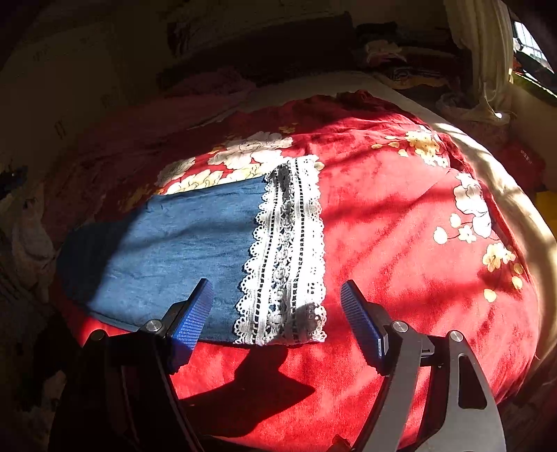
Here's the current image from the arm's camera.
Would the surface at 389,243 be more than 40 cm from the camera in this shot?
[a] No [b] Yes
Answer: [a]
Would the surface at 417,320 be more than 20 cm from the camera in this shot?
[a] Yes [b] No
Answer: [b]
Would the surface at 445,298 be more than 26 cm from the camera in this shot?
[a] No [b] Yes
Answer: [a]
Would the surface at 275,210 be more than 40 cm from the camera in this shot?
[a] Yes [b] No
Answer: [b]
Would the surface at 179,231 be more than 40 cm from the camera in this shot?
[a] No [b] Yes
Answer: [a]
